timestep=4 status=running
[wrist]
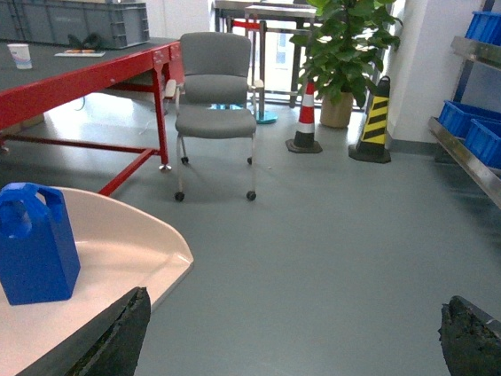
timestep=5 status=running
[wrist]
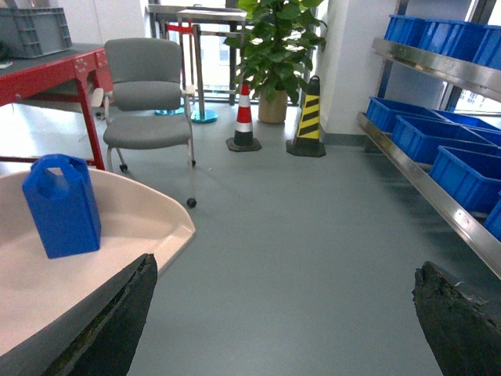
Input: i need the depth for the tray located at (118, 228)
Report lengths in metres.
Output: Looks like 0.334 metres.
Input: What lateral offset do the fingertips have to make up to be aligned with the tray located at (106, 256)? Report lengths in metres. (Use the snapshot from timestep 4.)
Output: About 0.151 metres left.
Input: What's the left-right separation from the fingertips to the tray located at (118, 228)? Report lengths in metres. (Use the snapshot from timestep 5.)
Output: 0.158 metres left, approximately.
